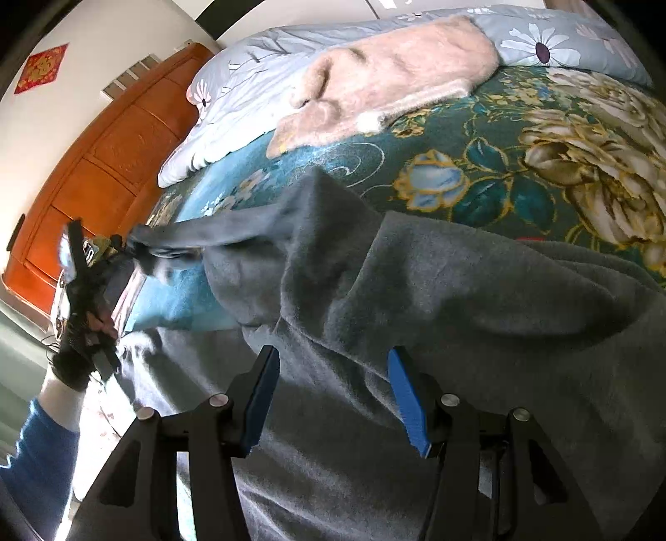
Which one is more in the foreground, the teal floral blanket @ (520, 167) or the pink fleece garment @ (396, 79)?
The teal floral blanket is closer.
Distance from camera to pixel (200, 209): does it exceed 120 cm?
no
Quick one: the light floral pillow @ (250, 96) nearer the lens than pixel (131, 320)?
no
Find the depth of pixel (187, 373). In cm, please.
23 cm from the camera.
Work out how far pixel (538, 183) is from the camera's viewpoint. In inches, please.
Roughly 5 in.
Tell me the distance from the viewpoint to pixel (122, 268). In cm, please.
That's 50 cm.
